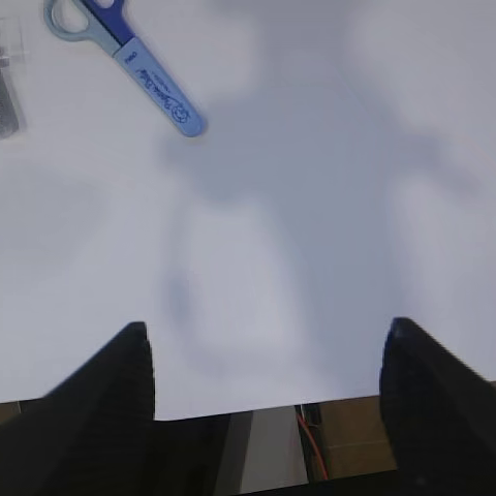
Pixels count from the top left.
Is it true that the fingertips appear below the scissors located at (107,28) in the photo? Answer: Yep.
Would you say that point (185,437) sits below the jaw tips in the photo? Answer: Yep.
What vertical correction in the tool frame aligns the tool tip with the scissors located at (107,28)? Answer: 5.5 cm up.
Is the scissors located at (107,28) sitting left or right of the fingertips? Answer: Left.
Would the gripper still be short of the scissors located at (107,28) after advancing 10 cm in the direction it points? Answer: Yep.
